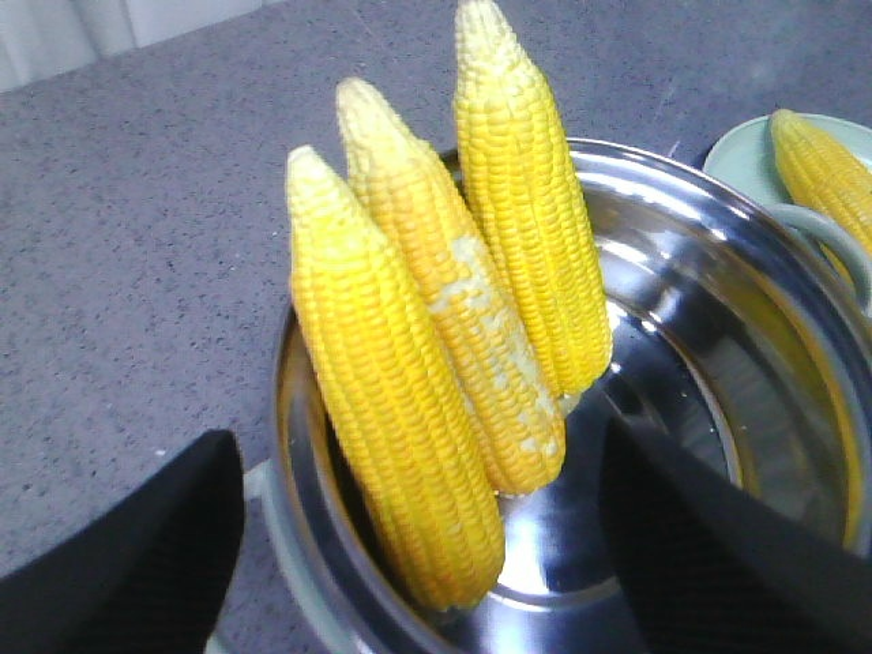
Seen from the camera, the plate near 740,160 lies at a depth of 48.1 centimetres.
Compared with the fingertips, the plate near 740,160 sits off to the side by 23.1 centimetres to the right.
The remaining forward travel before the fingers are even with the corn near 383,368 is 10.1 centimetres.
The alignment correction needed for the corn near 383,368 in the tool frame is 1.1 centimetres to the left and 3.3 centimetres down.
